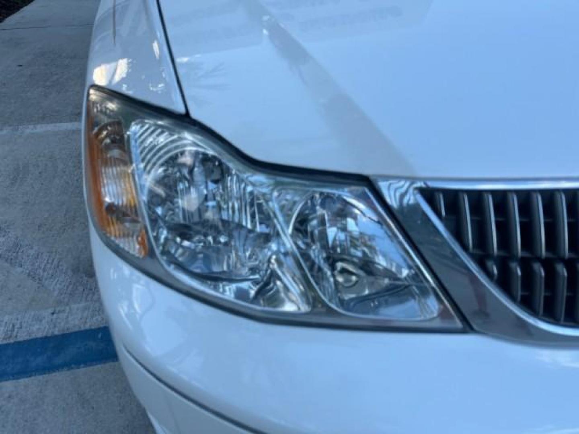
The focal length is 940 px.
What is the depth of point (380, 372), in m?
1.087
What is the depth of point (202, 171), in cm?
119.8
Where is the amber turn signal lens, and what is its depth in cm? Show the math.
Location: (111, 181)
Edges: (91, 93), (129, 252)
Apparent span = sqrt((129 - 91)^2 + (252 - 93)^2) = 163 px
True span: about 21.9 cm
Depth = focal length * true span / apparent span = 940 * 21.9 / 163 = 126.3 cm
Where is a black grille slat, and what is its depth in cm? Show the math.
Location: (560, 225)
Edges: (559, 191), (563, 258)
Apparent span = sqrt((563 - 559)^2 + (258 - 191)^2) = 67 px
True span: about 8.0 cm
Depth = focal length * true span / apparent span = 940 * 8.0 / 67 = 112.2 cm
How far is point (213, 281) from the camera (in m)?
1.179
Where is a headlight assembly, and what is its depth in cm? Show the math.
Location: (249, 227)
Edges: (87, 154), (460, 325)
Apparent span = sqrt((460 - 87)^2 + (325 - 154)^2) = 410 px
True span: about 51.3 cm
Depth = focal length * true span / apparent span = 940 * 51.3 / 410 = 117.6 cm
